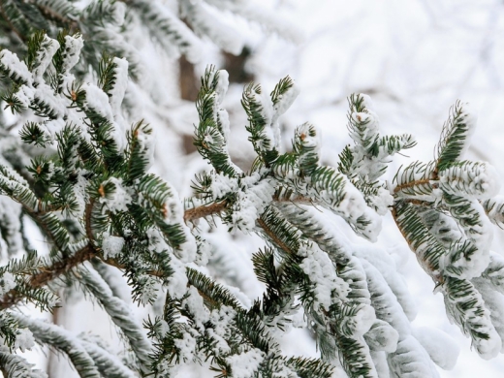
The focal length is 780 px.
> what length is the clump of snow at (322, 275)
It comes to about 60mm.
> If I drew a straight line from the brown branch at (63, 266) to the clump of snow at (322, 275), how long would it be?
They're about 300mm apart.
